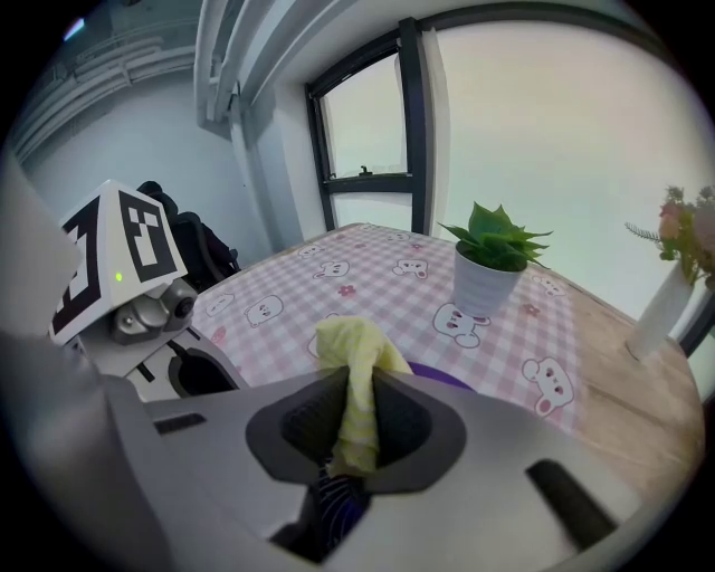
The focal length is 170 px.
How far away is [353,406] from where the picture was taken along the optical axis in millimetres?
96

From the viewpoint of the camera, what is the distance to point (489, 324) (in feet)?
0.729

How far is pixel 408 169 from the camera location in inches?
30.39

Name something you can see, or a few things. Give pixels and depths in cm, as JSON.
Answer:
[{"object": "yellow cloth", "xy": [355, 368], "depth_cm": 10.3}]

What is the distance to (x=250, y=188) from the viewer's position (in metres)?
1.475

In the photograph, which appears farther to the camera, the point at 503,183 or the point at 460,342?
the point at 503,183

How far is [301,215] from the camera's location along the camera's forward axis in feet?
4.299

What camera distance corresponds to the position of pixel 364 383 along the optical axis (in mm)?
98

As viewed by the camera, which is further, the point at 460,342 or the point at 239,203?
the point at 239,203

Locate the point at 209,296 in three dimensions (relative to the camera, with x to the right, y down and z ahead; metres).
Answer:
(-0.417, 0.031, 0.376)

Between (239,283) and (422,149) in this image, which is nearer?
(239,283)

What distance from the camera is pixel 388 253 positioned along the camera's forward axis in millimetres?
454

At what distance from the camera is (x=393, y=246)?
1.600 feet

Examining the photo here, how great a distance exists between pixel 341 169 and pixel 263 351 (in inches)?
55.48

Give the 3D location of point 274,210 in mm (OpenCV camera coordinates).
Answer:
(-948, -825, 1661)

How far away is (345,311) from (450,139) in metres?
0.928

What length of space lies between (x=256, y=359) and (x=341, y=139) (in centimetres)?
145.3

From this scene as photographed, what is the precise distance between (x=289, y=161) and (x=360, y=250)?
1163 mm
